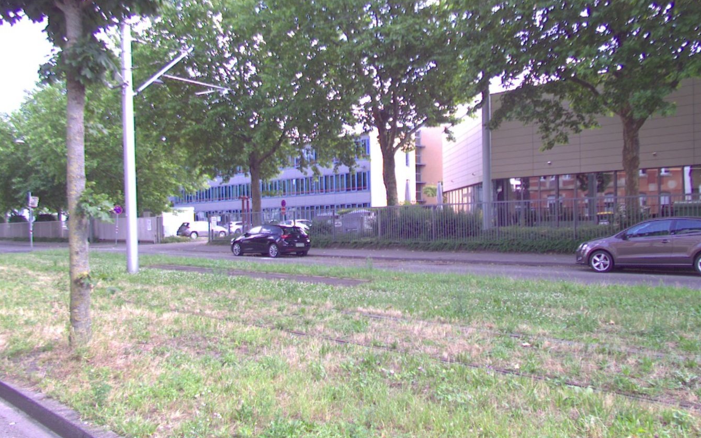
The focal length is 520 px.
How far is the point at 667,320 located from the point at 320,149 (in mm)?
26747

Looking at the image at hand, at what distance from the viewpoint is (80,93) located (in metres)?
5.62

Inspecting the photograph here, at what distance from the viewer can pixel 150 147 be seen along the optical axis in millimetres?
40660

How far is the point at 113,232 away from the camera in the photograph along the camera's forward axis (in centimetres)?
4382

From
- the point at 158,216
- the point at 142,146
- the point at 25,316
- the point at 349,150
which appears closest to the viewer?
the point at 25,316

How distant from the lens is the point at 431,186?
203ft

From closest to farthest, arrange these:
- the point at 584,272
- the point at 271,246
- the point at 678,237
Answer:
the point at 678,237 < the point at 584,272 < the point at 271,246

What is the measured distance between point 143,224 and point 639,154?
112ft

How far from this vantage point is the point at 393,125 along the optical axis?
2501 cm

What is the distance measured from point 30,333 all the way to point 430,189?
45063mm

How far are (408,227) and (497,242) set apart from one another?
5209mm

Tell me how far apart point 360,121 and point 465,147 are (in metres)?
8.58

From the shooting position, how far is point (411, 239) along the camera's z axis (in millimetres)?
24070

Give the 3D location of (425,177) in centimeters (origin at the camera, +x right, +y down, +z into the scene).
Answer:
(906, -491, 6232)

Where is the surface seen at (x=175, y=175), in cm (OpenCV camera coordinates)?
(-1341, -325, 4078)

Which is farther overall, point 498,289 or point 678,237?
point 678,237

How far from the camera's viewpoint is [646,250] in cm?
1287

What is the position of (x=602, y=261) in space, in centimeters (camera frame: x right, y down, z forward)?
(671, 111, 1356)

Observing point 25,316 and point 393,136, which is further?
point 393,136

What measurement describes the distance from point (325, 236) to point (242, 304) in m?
19.8

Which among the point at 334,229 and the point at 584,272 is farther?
the point at 334,229

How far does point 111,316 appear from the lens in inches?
328

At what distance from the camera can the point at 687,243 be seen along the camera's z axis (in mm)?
12252
